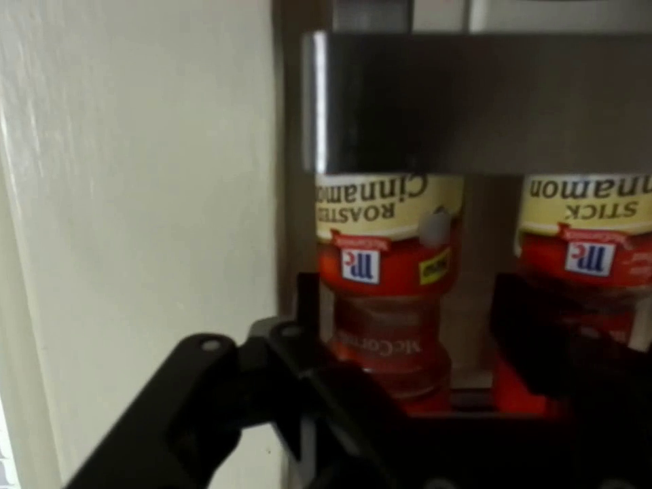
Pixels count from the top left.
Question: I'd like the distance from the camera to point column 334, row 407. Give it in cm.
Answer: about 8.9 cm

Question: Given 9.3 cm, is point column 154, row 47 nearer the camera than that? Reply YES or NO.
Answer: NO

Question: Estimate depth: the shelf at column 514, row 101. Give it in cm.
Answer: about 9.0 cm

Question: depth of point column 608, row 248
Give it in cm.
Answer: about 14.0 cm

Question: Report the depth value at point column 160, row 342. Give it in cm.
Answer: about 17.2 cm

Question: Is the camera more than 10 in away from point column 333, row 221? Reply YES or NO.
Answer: NO

